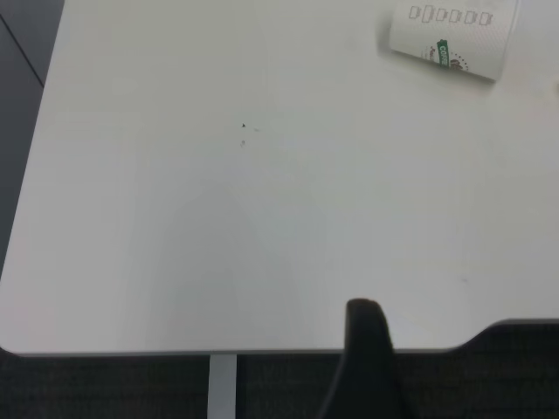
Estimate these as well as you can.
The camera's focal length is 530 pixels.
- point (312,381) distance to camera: 47.5 in.
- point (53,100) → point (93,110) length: 1.8 in.
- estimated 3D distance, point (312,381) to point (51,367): 23.3 in.
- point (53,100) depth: 22.5 in.
